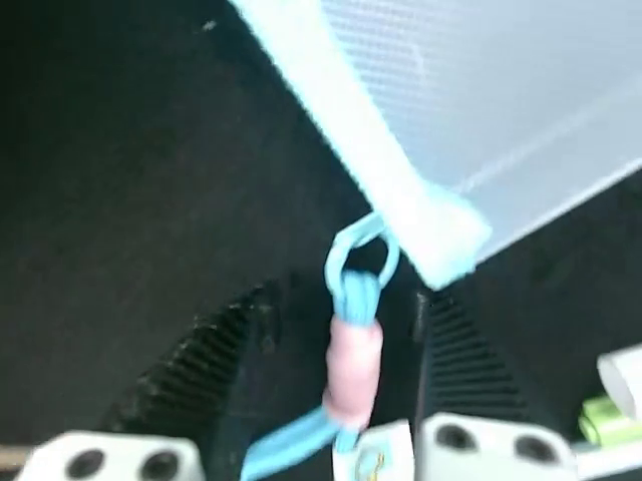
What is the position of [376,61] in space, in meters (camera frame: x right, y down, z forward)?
(0.015, -0.043, 0.112)

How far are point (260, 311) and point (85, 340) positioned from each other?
6.4 centimetres

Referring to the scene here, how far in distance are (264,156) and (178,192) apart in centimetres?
2.6

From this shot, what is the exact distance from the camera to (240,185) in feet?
0.40

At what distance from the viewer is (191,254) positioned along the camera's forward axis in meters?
0.13

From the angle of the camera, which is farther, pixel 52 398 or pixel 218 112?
pixel 52 398

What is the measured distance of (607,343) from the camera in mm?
141

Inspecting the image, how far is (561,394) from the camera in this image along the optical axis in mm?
149

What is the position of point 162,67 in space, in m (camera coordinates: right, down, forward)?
(-0.038, -0.041, 0.112)

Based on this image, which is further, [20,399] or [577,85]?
[20,399]

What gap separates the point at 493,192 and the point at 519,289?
0.105ft

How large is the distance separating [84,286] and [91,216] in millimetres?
22

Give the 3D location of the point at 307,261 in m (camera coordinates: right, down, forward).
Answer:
(-0.002, 0.007, 0.131)

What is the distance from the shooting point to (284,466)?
160 millimetres

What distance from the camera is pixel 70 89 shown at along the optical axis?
115 millimetres

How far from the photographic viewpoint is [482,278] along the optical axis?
133mm

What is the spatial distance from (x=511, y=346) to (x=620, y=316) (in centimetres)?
3.3

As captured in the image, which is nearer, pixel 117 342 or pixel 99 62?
pixel 99 62

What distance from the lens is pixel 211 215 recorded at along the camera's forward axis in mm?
125

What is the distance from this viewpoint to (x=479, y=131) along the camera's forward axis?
0.12m

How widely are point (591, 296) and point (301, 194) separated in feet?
0.30
